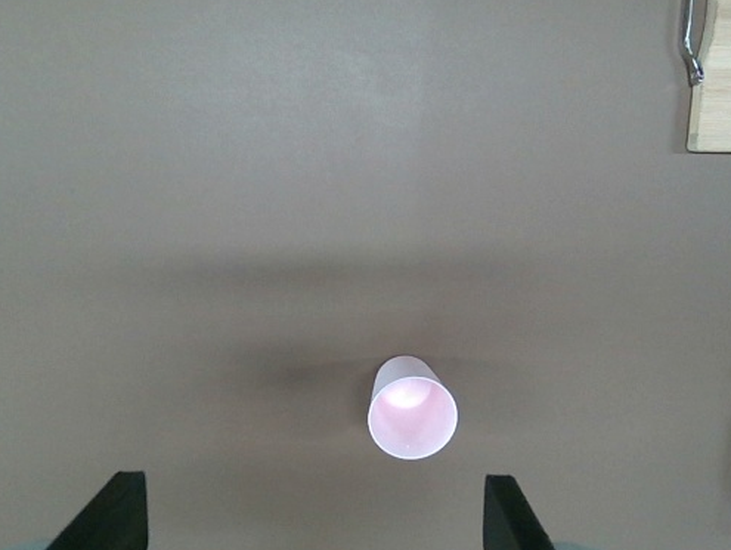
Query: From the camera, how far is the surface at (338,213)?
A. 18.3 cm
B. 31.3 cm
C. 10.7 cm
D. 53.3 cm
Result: D.
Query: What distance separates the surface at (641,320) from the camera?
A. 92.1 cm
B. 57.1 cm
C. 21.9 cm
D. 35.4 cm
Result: B.
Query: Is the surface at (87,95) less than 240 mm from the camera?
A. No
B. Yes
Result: A.
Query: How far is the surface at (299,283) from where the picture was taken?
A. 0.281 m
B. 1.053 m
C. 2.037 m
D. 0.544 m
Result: D.
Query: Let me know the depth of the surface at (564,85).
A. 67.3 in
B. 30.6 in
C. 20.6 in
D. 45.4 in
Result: C.
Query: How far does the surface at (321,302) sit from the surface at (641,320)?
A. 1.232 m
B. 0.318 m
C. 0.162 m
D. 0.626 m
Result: B.
